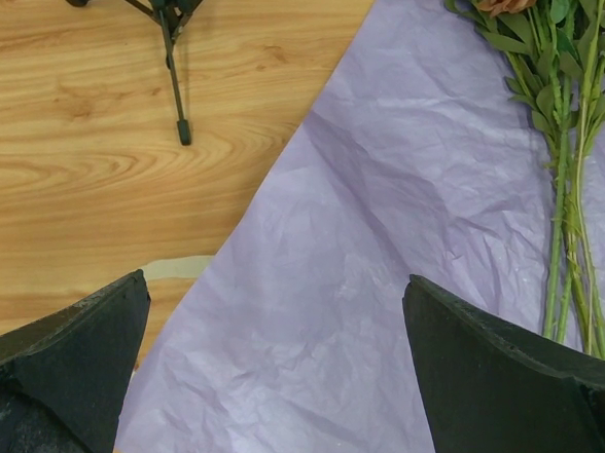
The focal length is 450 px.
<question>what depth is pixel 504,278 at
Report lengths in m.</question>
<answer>about 0.352 meters</answer>
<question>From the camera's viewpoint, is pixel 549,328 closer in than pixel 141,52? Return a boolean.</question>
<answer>true</answer>
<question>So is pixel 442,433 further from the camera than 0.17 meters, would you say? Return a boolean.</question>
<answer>false</answer>
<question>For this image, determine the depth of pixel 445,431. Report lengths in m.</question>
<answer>about 0.114 meters</answer>
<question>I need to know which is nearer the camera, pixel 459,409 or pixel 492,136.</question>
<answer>pixel 459,409</answer>
